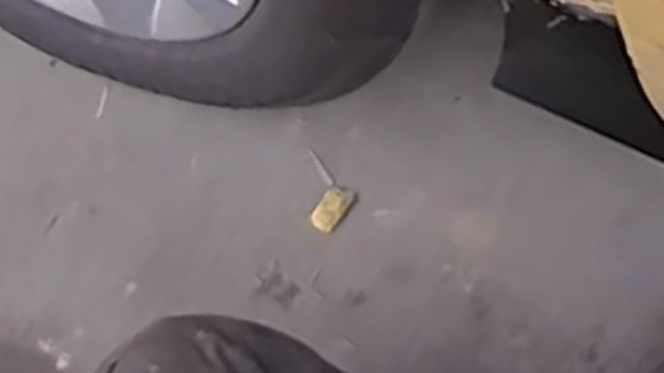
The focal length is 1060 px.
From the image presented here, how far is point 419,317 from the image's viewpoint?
89.2cm

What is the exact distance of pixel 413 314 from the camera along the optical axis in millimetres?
893

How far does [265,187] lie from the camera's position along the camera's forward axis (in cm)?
92.4

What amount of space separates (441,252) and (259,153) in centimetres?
17.9

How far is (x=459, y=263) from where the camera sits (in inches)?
35.73

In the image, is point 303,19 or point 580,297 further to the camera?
point 580,297

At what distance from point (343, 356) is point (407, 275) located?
0.086 meters

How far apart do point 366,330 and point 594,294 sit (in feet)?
0.633

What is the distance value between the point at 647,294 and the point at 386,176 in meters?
0.238

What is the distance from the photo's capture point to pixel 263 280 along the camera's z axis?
2.953ft

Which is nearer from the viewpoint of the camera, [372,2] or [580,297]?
[372,2]

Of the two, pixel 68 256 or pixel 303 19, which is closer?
pixel 303 19

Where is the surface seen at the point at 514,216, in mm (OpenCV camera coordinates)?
(157, 25, 922)

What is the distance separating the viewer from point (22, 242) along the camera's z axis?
90.3cm

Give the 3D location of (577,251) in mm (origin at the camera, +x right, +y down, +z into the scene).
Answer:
(207, 54, 910)

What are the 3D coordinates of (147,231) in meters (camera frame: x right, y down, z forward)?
(-0.158, 0.038, 0.911)

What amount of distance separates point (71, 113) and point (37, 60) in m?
0.063

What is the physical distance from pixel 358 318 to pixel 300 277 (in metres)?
0.059

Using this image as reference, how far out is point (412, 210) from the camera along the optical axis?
0.925m

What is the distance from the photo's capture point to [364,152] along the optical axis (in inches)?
37.18

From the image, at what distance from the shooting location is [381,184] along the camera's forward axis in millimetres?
932
